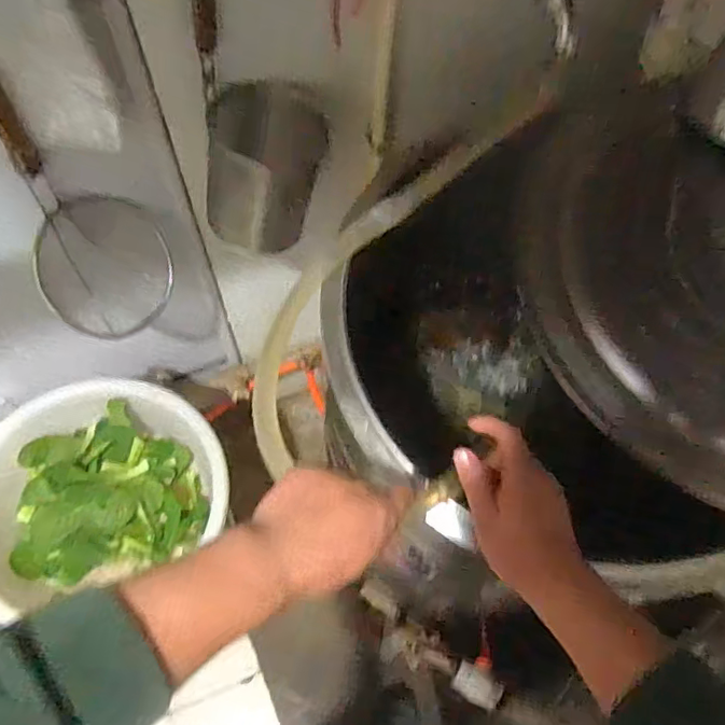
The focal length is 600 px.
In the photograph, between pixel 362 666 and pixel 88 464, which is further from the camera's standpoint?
pixel 362 666

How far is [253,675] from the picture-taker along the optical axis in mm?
1230

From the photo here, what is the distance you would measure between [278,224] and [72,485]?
0.537m

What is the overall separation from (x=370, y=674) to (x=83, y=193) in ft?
3.438

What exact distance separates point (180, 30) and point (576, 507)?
2.519ft

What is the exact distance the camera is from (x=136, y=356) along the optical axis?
43.62 inches

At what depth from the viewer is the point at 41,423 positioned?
975mm

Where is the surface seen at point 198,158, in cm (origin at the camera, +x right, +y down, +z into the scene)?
(-20.7, -25.4, 78.9)

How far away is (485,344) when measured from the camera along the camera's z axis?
101.0 centimetres

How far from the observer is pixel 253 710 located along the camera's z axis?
4.007ft

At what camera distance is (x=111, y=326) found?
81.7cm

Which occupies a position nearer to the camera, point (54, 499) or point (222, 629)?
point (222, 629)

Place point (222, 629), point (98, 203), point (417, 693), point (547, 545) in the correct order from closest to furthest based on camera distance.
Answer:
1. point (222, 629)
2. point (547, 545)
3. point (98, 203)
4. point (417, 693)

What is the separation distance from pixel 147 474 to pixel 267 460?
2.009 feet

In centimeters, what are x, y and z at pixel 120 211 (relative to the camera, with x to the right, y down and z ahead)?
(-29.4, -18.0, 75.1)

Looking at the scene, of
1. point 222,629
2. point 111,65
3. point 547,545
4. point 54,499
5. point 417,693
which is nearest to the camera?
point 222,629

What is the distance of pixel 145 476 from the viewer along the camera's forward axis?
3.271ft

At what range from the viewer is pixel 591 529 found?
84.0cm

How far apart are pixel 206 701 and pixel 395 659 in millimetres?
408

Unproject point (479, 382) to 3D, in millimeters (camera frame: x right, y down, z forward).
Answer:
(199, 39, 1016)

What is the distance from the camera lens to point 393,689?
3.984ft

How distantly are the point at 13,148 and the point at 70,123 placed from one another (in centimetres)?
6.4
